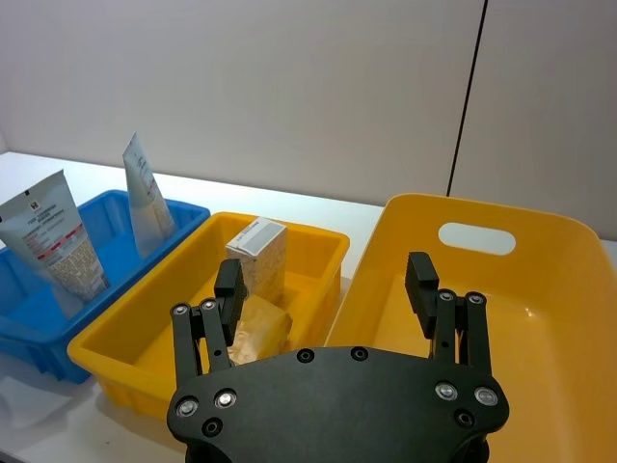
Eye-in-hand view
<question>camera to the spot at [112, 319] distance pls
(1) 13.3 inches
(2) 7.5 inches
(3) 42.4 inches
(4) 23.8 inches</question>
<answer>1</answer>
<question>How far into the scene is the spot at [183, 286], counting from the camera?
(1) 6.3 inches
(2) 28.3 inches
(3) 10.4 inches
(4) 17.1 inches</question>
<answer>4</answer>
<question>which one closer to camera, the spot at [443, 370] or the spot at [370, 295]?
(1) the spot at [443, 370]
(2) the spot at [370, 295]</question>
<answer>1</answer>
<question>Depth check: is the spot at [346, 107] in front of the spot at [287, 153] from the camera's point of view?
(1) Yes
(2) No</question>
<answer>1</answer>
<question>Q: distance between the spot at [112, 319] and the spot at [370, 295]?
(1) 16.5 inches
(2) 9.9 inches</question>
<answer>2</answer>
